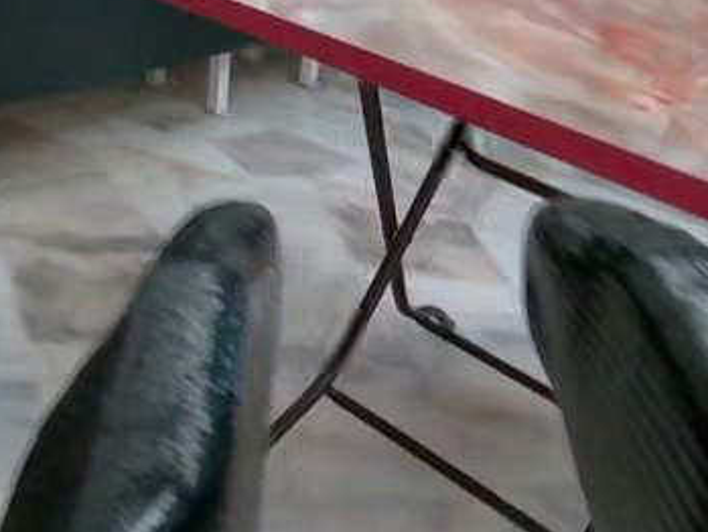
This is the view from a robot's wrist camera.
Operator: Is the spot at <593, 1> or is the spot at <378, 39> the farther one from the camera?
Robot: spot at <593, 1>
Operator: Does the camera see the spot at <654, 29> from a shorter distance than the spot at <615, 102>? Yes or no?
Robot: No.
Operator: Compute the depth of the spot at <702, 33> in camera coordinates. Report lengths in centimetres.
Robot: 59.8
